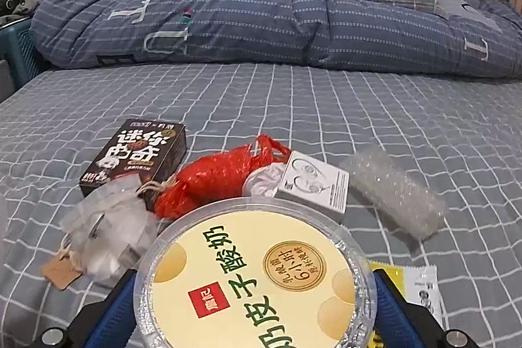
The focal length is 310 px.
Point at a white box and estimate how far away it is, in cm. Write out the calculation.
Location: (310, 182)
Opposite edges: (284, 173), (346, 198)
Size in pixels = √((346 − 284)² + (198 − 173)²) = 67 px
Physical size ≈ 7.0 cm
Distance = focal length × physical size ÷ size in pixels = 310 × 7.0 ÷ 67 = 32.4 cm
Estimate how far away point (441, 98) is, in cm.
68.3
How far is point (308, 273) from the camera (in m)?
0.106
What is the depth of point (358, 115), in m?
0.562
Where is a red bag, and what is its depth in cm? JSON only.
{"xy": [215, 177], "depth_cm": 31.5}
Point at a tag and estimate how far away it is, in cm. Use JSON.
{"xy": [60, 270], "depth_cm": 26.0}
